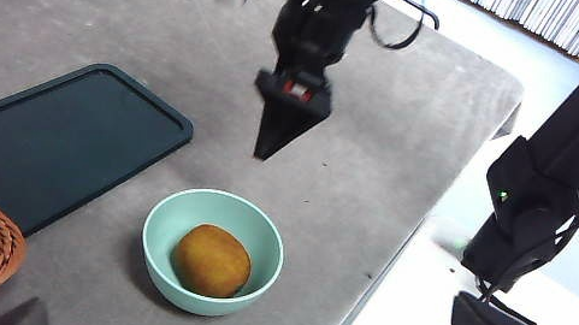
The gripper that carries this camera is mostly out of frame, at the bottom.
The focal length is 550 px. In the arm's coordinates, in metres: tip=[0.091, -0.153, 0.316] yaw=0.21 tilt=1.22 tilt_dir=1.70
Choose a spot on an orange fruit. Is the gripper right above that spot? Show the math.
Orange fruit: at (210, 259)
Going straight down, the gripper lands: below the picture
Offset right in the picture ≈ 0.019 m
Offset up in the picture ≈ 0.230 m
Picture right, in the arm's axes = (cos(yaw), sin(yaw)) = (cos(0.21), sin(0.21)) = (0.978, 0.208)
Picture up, in the arm's axes = (-sin(yaw), cos(yaw)) = (-0.208, 0.978)
Move = offset right * picture right + offset up * picture up = 0.019 * (0.978, 0.208) + 0.230 * (-0.208, 0.978) = (-0.029, 0.229) m
Target = tip + move = (0.091, -0.153) + (-0.029, 0.229) = (0.062, 0.076) m
Distance to move = sqrt((-0.029)^2 + 0.229^2) = 0.231 m
Lined up (within 0.02 m)? 0.231 >= 0.02, so no
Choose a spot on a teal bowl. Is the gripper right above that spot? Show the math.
Teal bowl: at (165, 264)
Going straight down, the gripper lands: below the picture
Offset right in the picture ≈ -0.017 m
Offset up in the picture ≈ 0.244 m
Picture right, in the arm's axes = (cos(yaw), sin(yaw)) = (cos(0.21), sin(0.21)) = (0.978, 0.208)
Picture up, in the arm's axes = (-sin(yaw), cos(yaw)) = (-0.208, 0.978)
Move = offset right * picture right + offset up * picture up = -0.017 * (0.978, 0.208) + 0.244 * (-0.208, 0.978) = (-0.067, 0.235) m
Target = tip + move = (0.091, -0.153) + (-0.067, 0.235) = (0.024, 0.082) m
Distance to move = sqrt((-0.067)^2 + 0.235^2) = 0.244 m
Lined up (within 0.02 m)? 0.244 >= 0.02, so no
